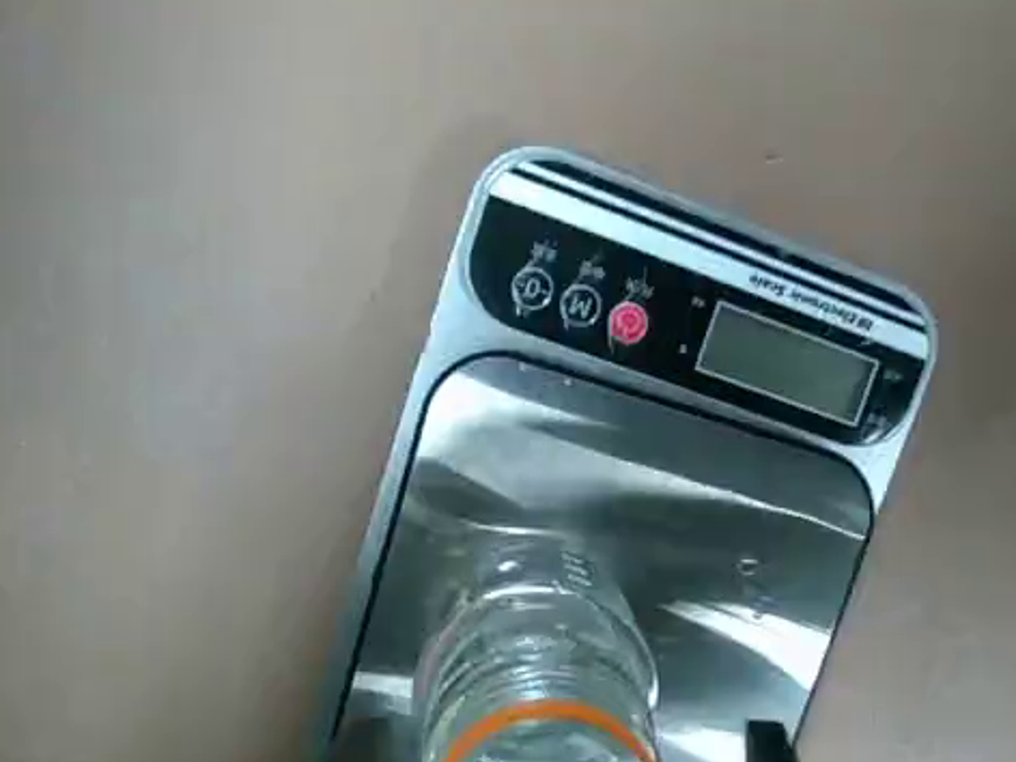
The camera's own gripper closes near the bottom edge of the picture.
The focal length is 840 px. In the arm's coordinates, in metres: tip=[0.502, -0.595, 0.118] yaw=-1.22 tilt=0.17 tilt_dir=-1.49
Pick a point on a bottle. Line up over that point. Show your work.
Bottle: pixel (543, 743)
Going straight down, the gripper lands at: (569, 750)
Gap right in the picture ≈ -0.005 m
Gap up in the picture ≈ 0.001 m
Picture right, in the arm's axes = (cos(yaw), sin(yaw)) = (cos(-1.22), sin(-1.22)) = (0.344, -0.939)
Picture up, in the arm's axes = (-sin(yaw), cos(yaw)) = (0.939, 0.344)
Move = gap right × picture right + gap up × picture up = -0.005 × (0.344, -0.939) + 0.001 × (0.939, 0.344) = (-0.001, 0.005) m
Target = tip + move = (0.502, -0.595) + (-0.001, 0.005) = (0.501, -0.590) m
Length of the move = √((-0.001)² + 0.005²) = 0.005 m
Lined up before moving (within 0.02 m)? 0.005 < 0.02, so yes
